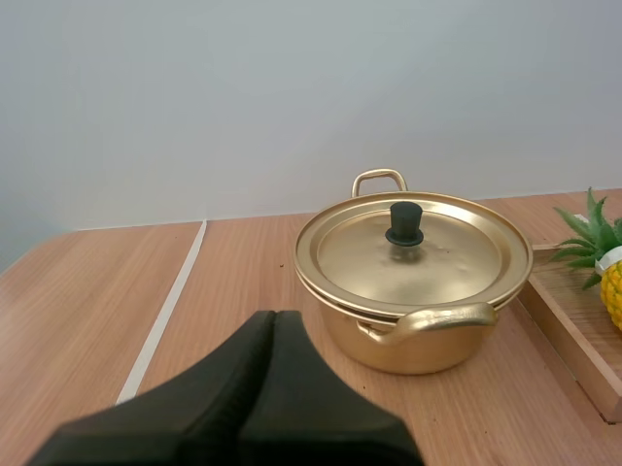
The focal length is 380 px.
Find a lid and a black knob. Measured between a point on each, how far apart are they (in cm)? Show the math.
Lid: pixel (414, 248), depth ≈ 26.9 cm
Black knob: pixel (403, 223), depth ≈ 26.8 cm
Difference in the image plane ≈ 1.9 cm
Depth difference = 26.9 − 26.8 = 0.1 cm
Straight-line distance = √(difference in the image plane² + depth difference²) = √(1.9² + 0.1²) = 1.9 cm
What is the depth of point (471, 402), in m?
0.245
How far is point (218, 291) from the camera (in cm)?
36.6
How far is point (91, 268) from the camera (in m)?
0.418
